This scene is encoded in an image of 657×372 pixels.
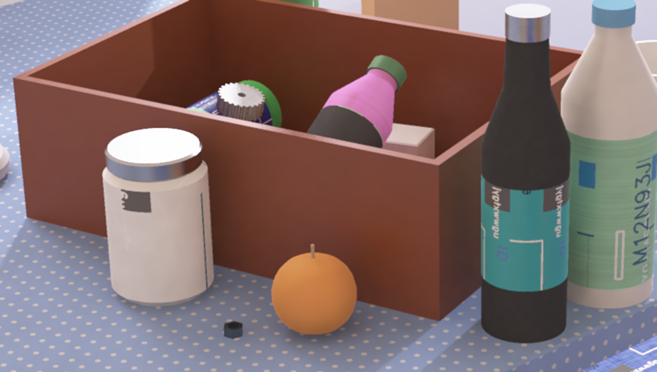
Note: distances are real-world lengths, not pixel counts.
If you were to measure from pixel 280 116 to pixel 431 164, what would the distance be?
1.145 ft

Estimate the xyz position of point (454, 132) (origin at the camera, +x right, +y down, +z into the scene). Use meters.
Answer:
(0.105, -0.045, 1.590)

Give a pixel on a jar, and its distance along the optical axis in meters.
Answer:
(158, 217), 1.346 meters

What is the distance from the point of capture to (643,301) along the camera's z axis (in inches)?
53.79

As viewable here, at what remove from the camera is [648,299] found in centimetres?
136.8

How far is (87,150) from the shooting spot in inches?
57.92

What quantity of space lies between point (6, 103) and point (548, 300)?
0.673 m

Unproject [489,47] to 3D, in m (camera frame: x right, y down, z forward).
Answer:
(0.131, -0.112, 1.543)

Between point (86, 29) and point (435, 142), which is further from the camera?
point (86, 29)

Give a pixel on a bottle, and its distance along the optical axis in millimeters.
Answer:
(525, 191), 1267 millimeters

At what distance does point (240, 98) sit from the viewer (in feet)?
5.138

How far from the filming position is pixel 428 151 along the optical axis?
1.565 m

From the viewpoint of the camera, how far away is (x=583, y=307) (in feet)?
4.462

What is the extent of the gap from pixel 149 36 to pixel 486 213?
442 mm

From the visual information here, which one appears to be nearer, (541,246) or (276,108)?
(541,246)

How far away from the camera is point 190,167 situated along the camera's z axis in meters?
1.349

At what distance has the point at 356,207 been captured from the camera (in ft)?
4.429

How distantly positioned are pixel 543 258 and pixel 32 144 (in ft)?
1.452
